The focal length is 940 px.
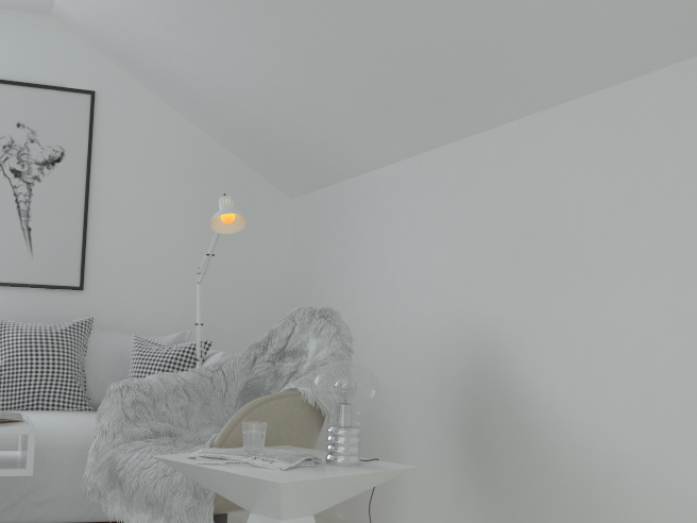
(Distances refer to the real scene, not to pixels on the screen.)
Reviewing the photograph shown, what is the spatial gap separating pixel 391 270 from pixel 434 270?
1.29ft

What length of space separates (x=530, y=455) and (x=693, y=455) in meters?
0.72

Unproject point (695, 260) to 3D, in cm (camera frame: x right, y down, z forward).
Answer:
(88, 0, 245)

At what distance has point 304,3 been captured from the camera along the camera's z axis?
335cm

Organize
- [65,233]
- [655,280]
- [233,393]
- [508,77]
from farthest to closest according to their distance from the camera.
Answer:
1. [65,233]
2. [233,393]
3. [508,77]
4. [655,280]

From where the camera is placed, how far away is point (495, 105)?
326cm

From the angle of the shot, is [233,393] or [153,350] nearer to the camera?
[233,393]

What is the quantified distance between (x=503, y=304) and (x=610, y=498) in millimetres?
799

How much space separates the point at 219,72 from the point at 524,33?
1.91m

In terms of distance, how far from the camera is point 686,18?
2385 mm

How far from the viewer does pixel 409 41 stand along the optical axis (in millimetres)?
3194

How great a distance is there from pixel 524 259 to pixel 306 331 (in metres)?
0.85

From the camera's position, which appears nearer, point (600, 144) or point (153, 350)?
point (600, 144)

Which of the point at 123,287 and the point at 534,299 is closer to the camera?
the point at 534,299

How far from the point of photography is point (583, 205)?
2888 millimetres

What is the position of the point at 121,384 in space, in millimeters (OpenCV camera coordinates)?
(-795, 430, 3268)

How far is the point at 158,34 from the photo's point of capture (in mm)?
4338

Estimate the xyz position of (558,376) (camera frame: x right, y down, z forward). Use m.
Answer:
(0.65, 0.36, 2.95)

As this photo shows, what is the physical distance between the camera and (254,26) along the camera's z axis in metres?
3.72

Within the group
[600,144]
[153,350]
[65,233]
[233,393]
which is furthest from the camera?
[65,233]

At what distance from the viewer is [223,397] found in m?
3.46

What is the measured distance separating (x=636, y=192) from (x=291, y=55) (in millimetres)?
1639

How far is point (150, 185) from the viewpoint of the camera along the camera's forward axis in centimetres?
508
